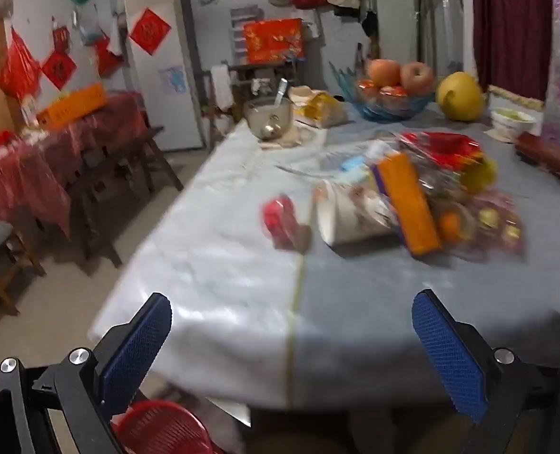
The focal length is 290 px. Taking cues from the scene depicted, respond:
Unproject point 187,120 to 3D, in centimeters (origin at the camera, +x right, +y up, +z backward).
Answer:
(-82.9, 93.7, -239.7)

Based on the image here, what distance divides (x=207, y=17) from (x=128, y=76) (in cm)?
97.5

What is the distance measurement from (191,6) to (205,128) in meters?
1.268

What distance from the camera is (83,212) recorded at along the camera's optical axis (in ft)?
4.396

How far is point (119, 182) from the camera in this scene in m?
1.821

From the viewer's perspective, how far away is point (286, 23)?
6.366ft

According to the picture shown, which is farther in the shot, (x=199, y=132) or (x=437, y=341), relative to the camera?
(x=199, y=132)

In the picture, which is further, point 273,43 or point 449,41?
point 273,43

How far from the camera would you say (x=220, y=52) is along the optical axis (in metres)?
2.333

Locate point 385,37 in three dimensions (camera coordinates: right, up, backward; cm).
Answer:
(85.3, 155.7, -193.2)

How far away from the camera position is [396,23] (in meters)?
1.836

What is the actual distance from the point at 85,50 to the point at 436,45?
10.808 ft

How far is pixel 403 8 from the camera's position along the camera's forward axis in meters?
1.748

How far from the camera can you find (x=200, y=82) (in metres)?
2.467

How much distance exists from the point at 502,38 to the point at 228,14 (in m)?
2.327

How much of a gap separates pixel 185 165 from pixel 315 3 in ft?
6.017

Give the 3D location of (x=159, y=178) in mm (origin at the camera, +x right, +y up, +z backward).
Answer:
(-884, 344, -2004)

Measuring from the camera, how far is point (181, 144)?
2528 millimetres

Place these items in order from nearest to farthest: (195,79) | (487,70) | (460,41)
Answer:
(487,70), (460,41), (195,79)

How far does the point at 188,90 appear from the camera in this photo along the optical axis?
2256mm

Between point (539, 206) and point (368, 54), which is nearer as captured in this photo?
point (539, 206)

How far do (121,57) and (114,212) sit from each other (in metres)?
1.823

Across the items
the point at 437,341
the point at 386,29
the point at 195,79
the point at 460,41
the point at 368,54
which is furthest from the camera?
the point at 195,79
